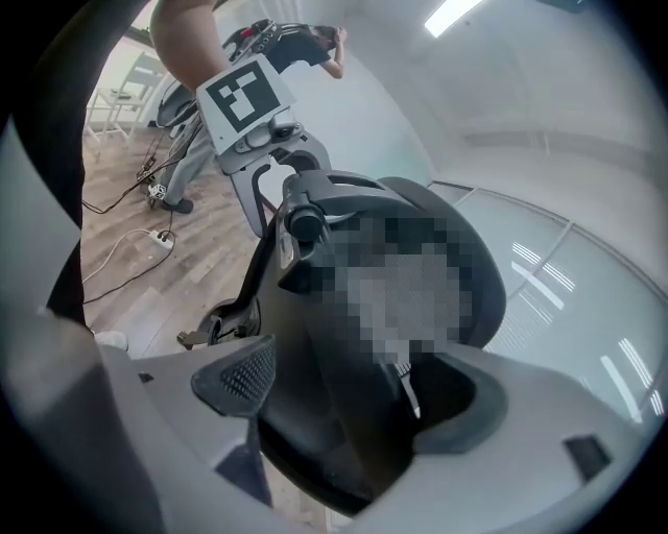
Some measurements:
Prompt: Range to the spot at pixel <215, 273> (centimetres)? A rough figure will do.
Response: 98 centimetres or so.

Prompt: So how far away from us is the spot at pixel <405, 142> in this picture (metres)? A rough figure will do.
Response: Roughly 1.80 metres from the viewpoint.

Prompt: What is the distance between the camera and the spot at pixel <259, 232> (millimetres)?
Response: The depth is 170 millimetres.

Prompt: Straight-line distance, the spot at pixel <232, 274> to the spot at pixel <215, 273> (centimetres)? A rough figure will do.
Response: Around 14 centimetres.

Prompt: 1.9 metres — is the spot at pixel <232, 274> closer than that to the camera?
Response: yes

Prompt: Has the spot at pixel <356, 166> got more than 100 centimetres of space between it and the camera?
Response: yes

